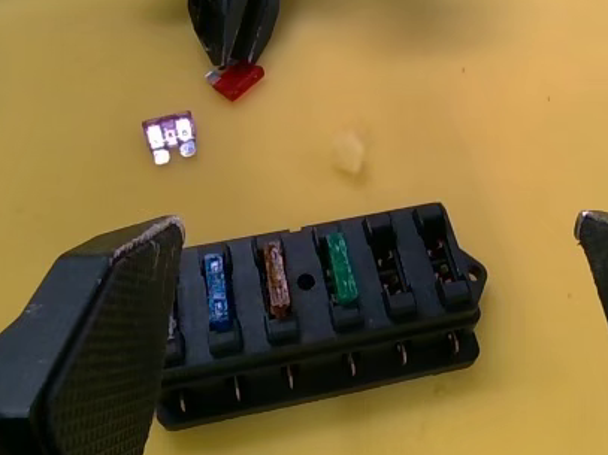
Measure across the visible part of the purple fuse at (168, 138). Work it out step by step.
True span ≈ 1.8 cm
Opposite edges: (148, 144), (195, 131)
Apparent span = √((195 − 148)² + (144 − 131)²) = 49 px
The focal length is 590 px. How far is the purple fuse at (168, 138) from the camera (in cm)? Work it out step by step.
Depth = focal length × true span / apparent span = 590 × 1.8 / 49 = 21.7 cm
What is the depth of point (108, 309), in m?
0.070
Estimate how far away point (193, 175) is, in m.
0.211
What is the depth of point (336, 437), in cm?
16.8
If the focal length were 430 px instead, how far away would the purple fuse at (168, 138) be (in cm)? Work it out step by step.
Depth = focal length × true span / apparent span = 430 × 1.8 / 49 = 15.8 cm
